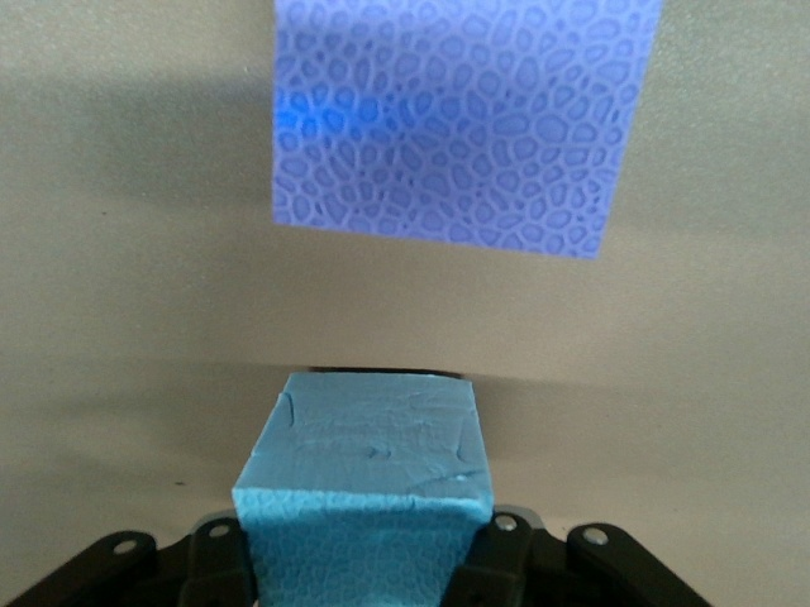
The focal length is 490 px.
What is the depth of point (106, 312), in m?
0.165
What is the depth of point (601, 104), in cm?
7.9
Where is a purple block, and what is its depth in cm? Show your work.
Position in the image: (462, 120)
Edge pixels: (273, 125), (628, 129)
Size in the image = √((628 − 273)² + (129 − 125)²) = 355 px
Physical size ≈ 6.0 cm
Depth = focal length × physical size / size in the image = 490 × 6.0 / 355 = 8.3 cm
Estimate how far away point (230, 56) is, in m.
0.132
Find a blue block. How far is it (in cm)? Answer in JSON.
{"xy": [361, 487], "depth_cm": 11.0}
